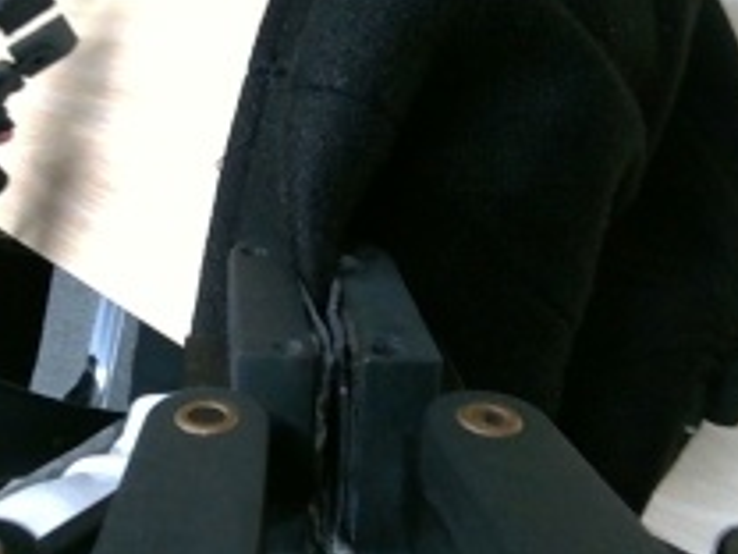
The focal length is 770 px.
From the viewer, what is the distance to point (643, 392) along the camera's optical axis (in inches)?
9.36

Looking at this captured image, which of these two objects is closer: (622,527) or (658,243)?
(622,527)

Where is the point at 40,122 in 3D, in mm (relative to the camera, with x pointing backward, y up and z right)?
(-566, 120, -255)

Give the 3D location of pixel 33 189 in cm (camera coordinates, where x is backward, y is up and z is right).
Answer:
(-57.0, 6.8, -26.2)

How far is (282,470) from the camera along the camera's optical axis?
83 mm

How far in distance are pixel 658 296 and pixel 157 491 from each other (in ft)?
0.667

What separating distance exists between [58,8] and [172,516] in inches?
22.81

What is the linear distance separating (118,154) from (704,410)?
0.375 metres

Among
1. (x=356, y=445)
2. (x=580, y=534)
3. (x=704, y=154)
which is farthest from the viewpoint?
(x=704, y=154)

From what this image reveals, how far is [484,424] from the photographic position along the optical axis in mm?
76

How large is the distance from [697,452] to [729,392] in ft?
0.085

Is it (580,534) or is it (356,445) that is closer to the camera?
(580,534)

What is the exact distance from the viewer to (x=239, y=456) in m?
0.067

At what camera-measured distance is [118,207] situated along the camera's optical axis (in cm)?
49.1

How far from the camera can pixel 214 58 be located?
1.403 ft

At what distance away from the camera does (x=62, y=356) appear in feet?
4.522

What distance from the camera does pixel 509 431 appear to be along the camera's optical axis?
0.075m
